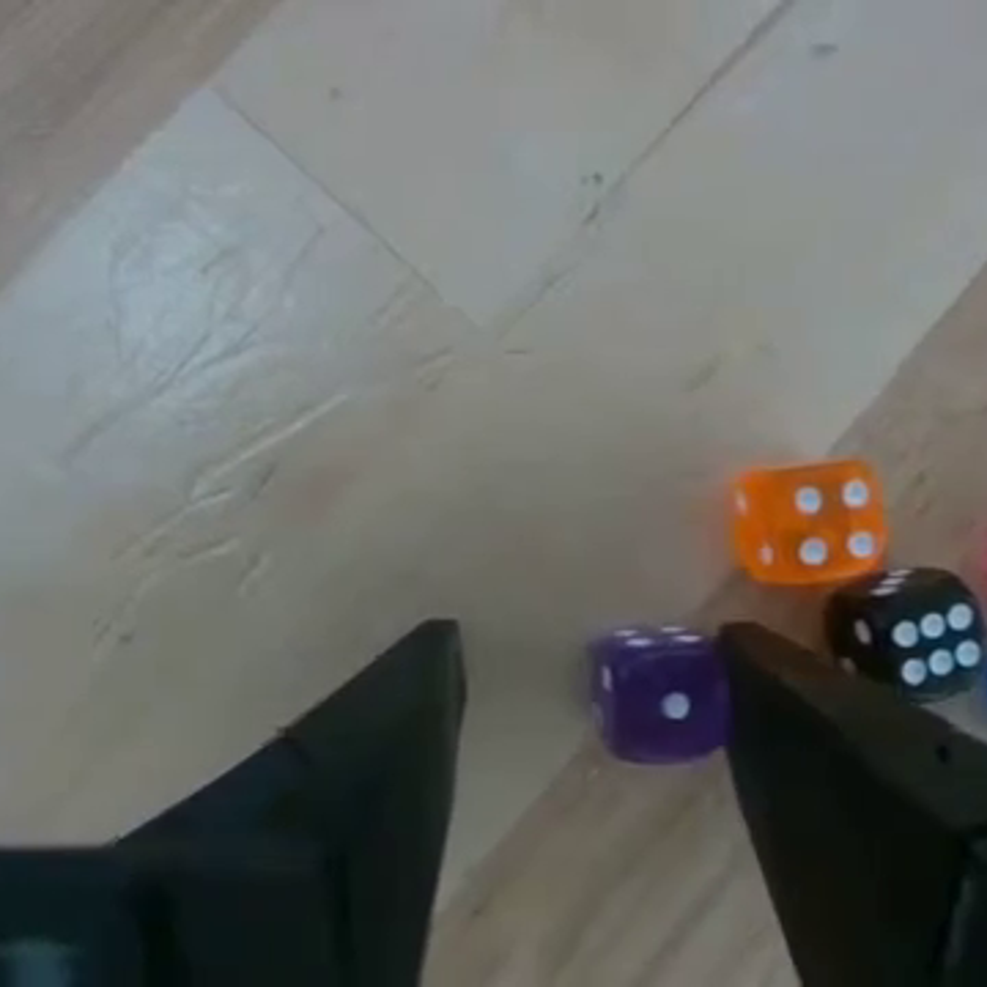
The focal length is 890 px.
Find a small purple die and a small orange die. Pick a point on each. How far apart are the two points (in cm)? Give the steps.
Small purple die: pixel (659, 689), depth ≈ 10.3 cm
Small orange die: pixel (812, 522), depth ≈ 10.1 cm
Gap in the image plane ≈ 2.6 cm
Depth gap = 10.3 - 10.1 = 0.2 cm
Total distance = √(gap in the image plane² + depth gap²) = √(2.6² + 0.2²) = 2.6 cm
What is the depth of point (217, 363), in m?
0.104
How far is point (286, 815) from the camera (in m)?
0.061
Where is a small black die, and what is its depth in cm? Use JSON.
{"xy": [903, 615], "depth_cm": 10.5}
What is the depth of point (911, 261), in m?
0.116
